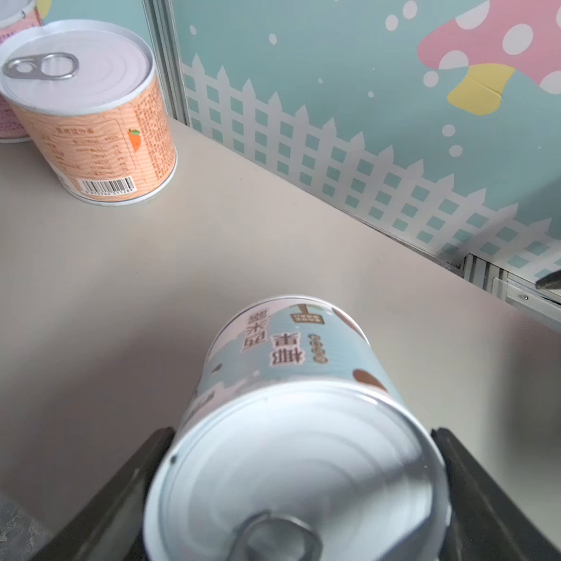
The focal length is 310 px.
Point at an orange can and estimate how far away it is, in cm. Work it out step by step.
Pixel: (73, 71)
Edges: (37, 146), (154, 66)
Size in pixels = sqrt((154 - 37)**2 + (146 - 66)**2) = 142 px
Real size ~ 7.3 cm
Distance = focal length * real size / size in pixels = 310 * 7.3 / 142 = 15.9 cm
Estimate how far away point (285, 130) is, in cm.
66.0
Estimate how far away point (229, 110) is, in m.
0.689
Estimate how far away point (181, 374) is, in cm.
15.6
